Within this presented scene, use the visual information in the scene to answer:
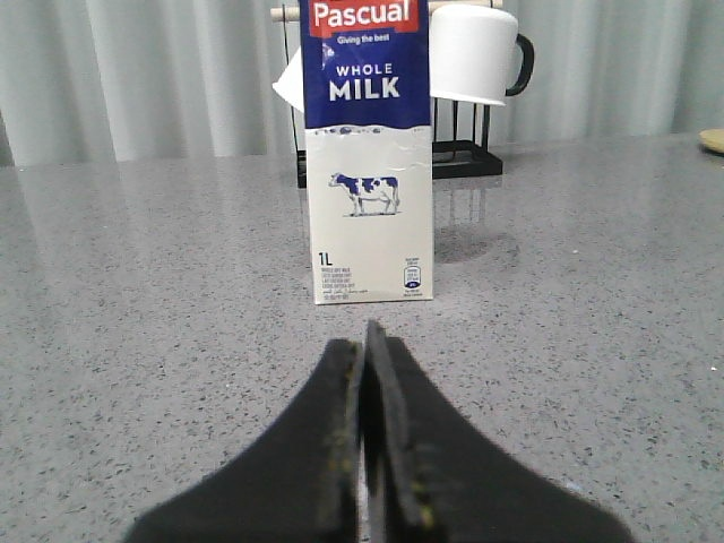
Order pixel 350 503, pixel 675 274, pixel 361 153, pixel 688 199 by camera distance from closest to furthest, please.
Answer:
pixel 350 503, pixel 361 153, pixel 675 274, pixel 688 199

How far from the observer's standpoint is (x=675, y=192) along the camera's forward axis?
532 millimetres

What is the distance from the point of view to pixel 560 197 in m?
0.536

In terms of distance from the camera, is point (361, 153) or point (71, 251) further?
point (71, 251)

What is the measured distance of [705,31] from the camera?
2.468ft

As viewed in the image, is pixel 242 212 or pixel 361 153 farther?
pixel 242 212

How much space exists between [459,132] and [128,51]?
0.456 m

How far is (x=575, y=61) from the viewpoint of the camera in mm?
764

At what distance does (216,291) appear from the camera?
1.220 ft

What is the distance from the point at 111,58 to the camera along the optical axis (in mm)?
715

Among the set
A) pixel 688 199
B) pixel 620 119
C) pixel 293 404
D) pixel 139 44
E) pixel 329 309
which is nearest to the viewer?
pixel 293 404

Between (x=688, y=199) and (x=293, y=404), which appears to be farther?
(x=688, y=199)

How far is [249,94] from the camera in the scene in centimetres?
76.1

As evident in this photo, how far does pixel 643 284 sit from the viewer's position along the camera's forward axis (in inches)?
13.96

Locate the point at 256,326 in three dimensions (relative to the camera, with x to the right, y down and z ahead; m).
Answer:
(-0.062, 0.047, 0.324)

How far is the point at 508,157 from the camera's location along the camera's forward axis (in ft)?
2.287

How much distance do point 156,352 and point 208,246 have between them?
0.161 metres

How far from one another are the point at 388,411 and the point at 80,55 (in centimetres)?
79.8

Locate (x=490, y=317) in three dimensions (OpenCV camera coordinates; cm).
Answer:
(7.4, 4.1, 32.3)

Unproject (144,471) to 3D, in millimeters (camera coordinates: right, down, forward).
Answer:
(-87, 89, 222)

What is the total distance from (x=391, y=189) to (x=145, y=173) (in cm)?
48.3

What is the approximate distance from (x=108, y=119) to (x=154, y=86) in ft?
0.248
